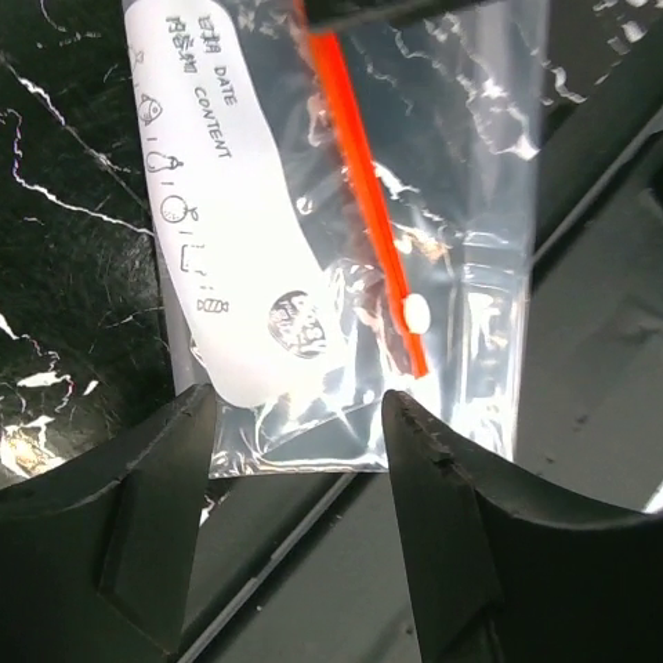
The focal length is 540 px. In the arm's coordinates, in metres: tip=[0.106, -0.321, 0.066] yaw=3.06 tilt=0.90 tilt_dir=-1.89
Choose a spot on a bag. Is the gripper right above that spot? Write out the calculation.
Bag: at (278, 283)
Where the gripper would land: (258, 388)
Error right in the picture ≈ 0.006 m
Error up in the picture ≈ 0.039 m
Picture right, in the arm's axes = (cos(yaw), sin(yaw)) = (cos(3.06), sin(3.06)) = (-0.997, 0.082)
Picture up, in the arm's axes = (-sin(yaw), cos(yaw)) = (-0.082, -0.997)
Move = error right * picture right + error up * picture up = 0.006 * (-0.997, 0.082) + 0.039 * (-0.082, -0.997) = (-0.009, -0.038) m
New position = tip + move = (0.106, -0.321) + (-0.009, -0.038) = (0.097, -0.359) m
Length of the move = sqrt((-0.009)^2 + (-0.038)^2) = 0.039 m
Lined up (within 0.02 m)? 0.039 >= 0.02, so no
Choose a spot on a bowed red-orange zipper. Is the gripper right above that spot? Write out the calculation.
Bowed red-orange zipper: at (326, 54)
Where the gripper would land: (258, 388)
Error right in the picture ≈ 0.022 m
Error up in the picture ≈ 0.124 m
Picture right, in the arm's axes = (cos(yaw), sin(yaw)) = (cos(3.06), sin(3.06)) = (-0.997, 0.082)
Picture up, in the arm's axes = (-sin(yaw), cos(yaw)) = (-0.082, -0.997)
Move = error right * picture right + error up * picture up = 0.022 * (-0.997, 0.082) + 0.124 * (-0.082, -0.997) = (-0.032, -0.122) m
New position = tip + move = (0.106, -0.321) + (-0.032, -0.122) = (0.074, -0.443) m
Length of the move = sqrt((-0.032)^2 + (-0.122)^2) = 0.126 m
Lined up (within 0.02 m)? 0.126 >= 0.02, so no
